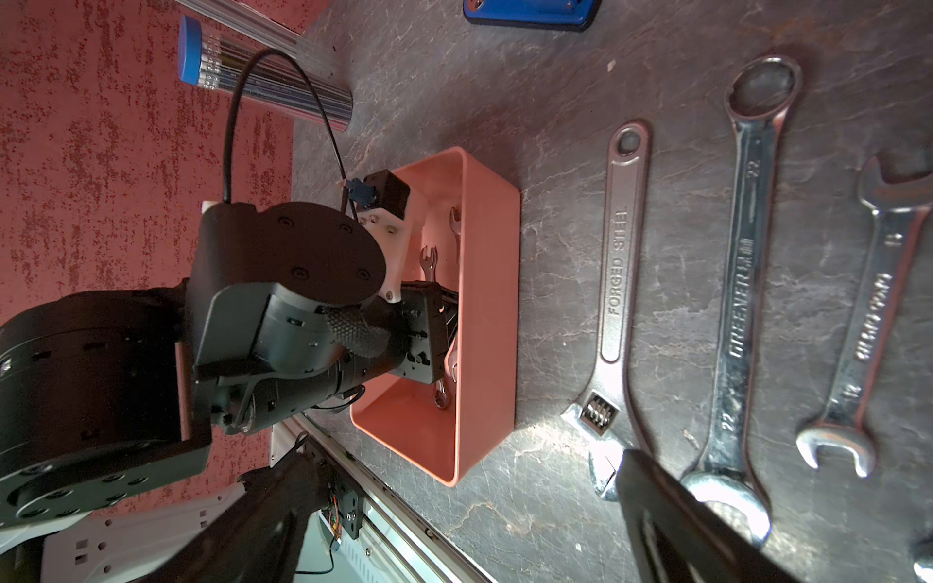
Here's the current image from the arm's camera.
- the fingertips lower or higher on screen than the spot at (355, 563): higher
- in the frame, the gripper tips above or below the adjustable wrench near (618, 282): below
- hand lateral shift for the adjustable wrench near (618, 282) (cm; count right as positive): 11.3
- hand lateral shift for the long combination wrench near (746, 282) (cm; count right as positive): 16.5
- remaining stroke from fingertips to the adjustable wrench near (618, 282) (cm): 15.1
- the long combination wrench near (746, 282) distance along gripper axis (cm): 10.9
